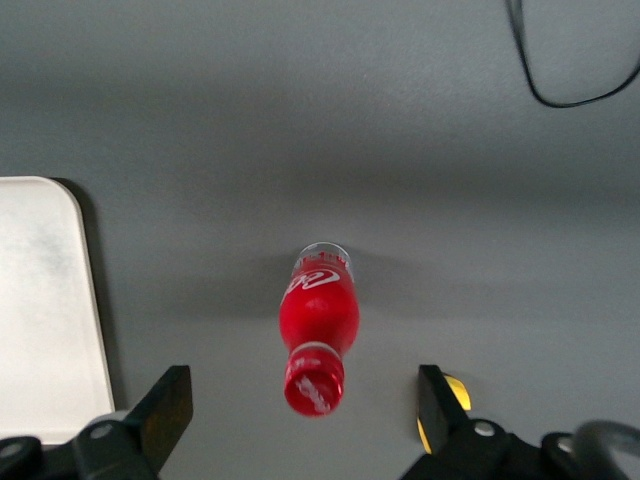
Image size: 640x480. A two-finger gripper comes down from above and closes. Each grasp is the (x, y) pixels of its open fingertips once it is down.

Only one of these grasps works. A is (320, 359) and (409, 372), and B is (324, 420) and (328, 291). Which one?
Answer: B

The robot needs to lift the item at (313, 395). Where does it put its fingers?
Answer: [[248, 348], [384, 345]]

